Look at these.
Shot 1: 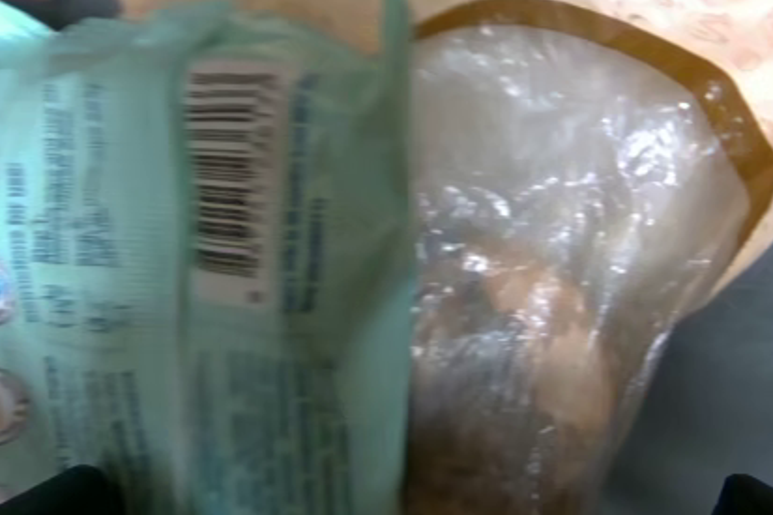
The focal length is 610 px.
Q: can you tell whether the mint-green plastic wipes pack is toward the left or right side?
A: left
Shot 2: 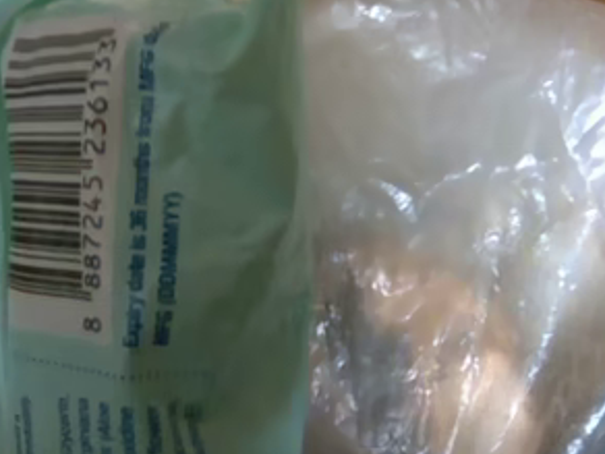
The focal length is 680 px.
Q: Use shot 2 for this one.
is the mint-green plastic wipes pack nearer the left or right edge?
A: left
